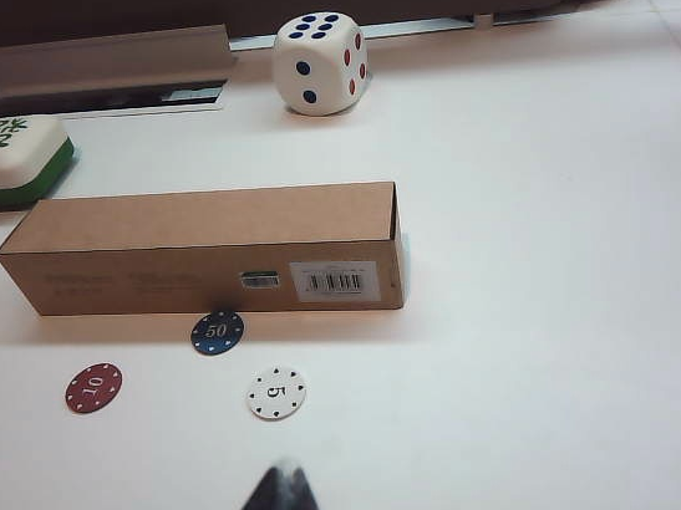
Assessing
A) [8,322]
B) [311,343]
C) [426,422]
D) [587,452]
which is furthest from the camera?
[8,322]

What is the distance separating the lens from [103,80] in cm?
77.1

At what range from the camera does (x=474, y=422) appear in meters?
0.336

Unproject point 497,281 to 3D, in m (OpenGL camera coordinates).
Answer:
(0.113, -0.019, -0.410)

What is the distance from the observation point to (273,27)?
2.409 ft

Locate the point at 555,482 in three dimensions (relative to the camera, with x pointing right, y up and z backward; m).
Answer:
(0.115, -0.121, -0.304)

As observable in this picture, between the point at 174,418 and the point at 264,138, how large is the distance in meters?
0.328

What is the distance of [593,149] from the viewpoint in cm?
50.3

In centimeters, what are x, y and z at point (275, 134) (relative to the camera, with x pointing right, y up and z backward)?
(-6.9, 12.9, -60.3)

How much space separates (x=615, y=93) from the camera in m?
0.562

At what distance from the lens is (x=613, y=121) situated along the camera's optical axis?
530mm

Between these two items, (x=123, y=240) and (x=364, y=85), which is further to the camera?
(x=364, y=85)

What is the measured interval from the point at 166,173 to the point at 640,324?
0.448 m

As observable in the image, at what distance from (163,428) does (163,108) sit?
0.444 metres

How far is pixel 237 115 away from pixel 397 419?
16.90 inches

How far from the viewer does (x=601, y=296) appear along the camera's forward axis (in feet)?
1.271

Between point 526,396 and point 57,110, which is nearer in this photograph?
point 526,396

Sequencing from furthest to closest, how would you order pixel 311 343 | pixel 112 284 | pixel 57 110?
pixel 57 110 → pixel 112 284 → pixel 311 343

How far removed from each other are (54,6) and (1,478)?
2.083ft

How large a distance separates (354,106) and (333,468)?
0.411m

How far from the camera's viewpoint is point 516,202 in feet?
1.539

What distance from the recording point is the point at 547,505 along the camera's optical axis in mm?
297

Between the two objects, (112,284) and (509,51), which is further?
(509,51)
